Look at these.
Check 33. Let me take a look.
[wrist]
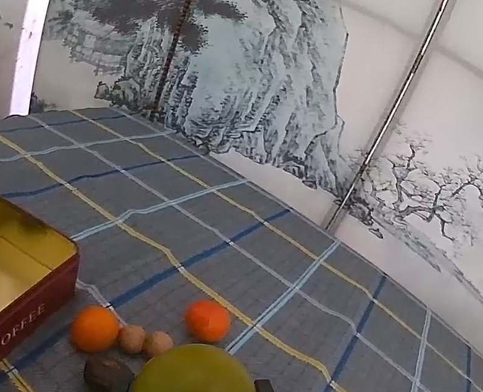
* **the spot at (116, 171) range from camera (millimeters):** 553
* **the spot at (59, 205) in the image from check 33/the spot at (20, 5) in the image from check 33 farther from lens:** spot at (20, 5) in the image from check 33
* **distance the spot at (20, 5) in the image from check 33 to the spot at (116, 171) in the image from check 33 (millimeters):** 863
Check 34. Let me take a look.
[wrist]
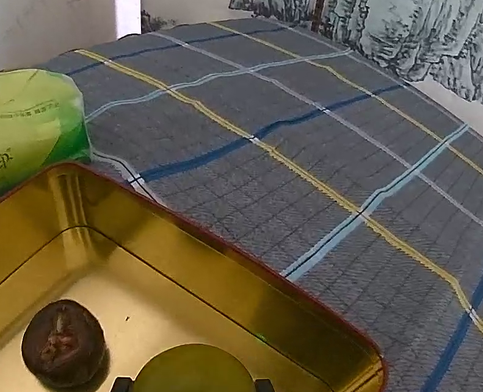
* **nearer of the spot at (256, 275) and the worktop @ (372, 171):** spot at (256, 275)
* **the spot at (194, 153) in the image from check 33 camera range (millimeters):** 750
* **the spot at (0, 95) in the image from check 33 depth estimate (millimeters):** 1044
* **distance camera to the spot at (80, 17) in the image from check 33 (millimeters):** 913
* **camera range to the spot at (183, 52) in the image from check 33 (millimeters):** 835
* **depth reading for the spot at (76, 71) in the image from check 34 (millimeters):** 364
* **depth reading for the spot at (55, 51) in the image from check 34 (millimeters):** 873
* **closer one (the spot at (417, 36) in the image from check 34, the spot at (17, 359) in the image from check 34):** spot at (17, 359) in the image from check 34
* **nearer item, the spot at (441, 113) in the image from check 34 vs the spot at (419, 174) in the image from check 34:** spot at (419, 174) in the image from check 34
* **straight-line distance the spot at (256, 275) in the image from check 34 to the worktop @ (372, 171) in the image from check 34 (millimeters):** 197
